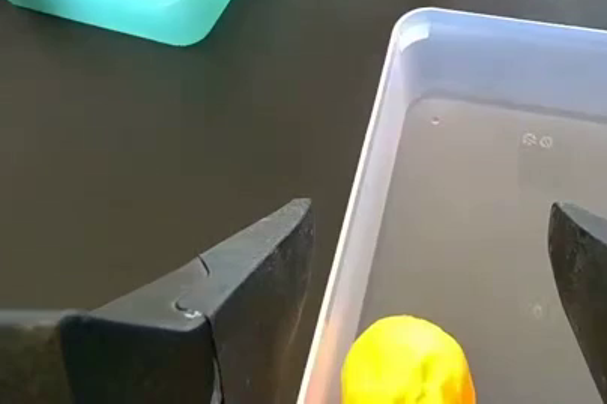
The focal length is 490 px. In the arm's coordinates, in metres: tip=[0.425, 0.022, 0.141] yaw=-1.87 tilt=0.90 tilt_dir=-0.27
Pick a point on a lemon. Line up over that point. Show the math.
Lemon: pixel (407, 361)
Going straight down, the gripper lands at: (411, 321)
Gap right in the image: about -0.002 m
Gap up in the image: about -0.016 m
Image right, in the arm's axes = (cos(yaw), sin(yaw)) = (cos(-1.87), sin(-1.87)) = (-0.295, -0.956)
Image up, in the arm's axes = (-sin(yaw), cos(yaw)) = (0.956, -0.295)
Move = gap right * image right + gap up * image up = -0.002 * (-0.295, -0.956) + (-0.016) * (0.956, -0.295) = (-0.015, 0.007) m
Goal = tip + move = (0.425, 0.022) + (-0.015, 0.007) = (0.410, 0.029) m
Distance to move = sqrt((-0.015)^2 + 0.007^2) = 0.017 m
Already lined up (within 0.02 m)? 0.017 < 0.02, so yes
